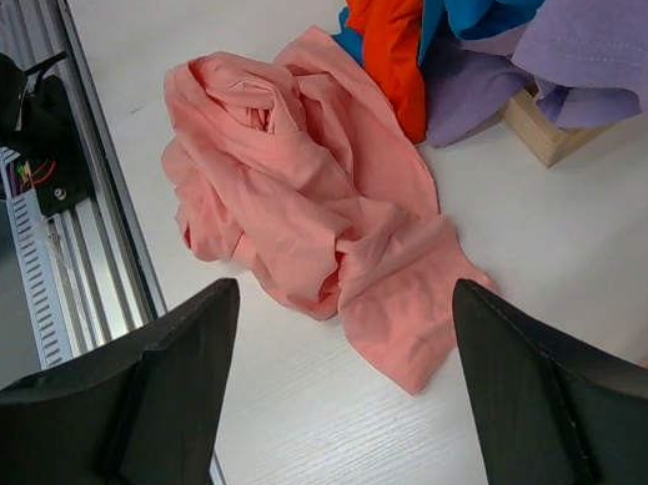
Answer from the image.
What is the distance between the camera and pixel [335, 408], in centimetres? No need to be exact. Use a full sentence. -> Looking through the camera, pixel [335, 408] is about 46 centimetres away.
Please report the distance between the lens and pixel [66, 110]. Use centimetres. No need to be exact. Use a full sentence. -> The camera is separated from pixel [66, 110] by 64 centimetres.
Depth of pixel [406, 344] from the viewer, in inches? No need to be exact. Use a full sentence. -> The camera sees pixel [406, 344] at a depth of 17 inches.
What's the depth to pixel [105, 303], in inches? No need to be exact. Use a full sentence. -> Pixel [105, 303] has a depth from the camera of 22 inches.
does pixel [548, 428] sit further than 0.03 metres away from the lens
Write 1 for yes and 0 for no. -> 1
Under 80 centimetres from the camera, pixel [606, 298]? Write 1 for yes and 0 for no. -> 1
